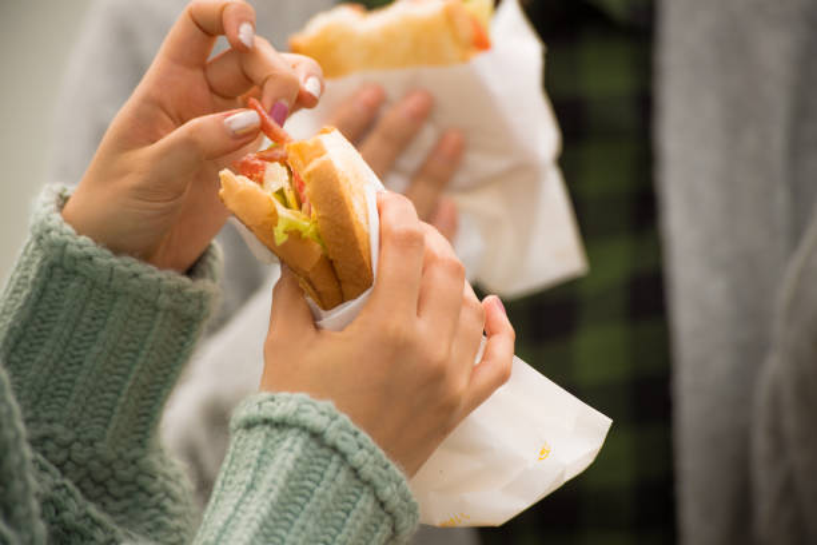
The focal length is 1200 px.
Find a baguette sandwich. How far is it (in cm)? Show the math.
Position in the image: (307, 211)
Opposite edges: (259, 107), (358, 294)
Size in the image = √((358 - 259)² + (294 - 107)²) = 212 px
Real size ≈ 9.4 cm
Depth = focal length · real size / size in the image = 1200 · 9.4 / 212 = 53.2 cm
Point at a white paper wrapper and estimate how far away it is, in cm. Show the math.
Position in the image: (509, 453)
Opposite edges: (421, 514), (586, 405)
Size in the image = √((586 - 421)² + (514 - 405)²) = 198 px
Real size ≈ 9.6 cm
Depth = focal length · real size / size in the image = 1200 · 9.6 / 198 = 58.2 cm
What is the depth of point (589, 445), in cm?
56.8
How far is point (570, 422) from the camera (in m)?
0.573
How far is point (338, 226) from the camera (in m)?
0.530
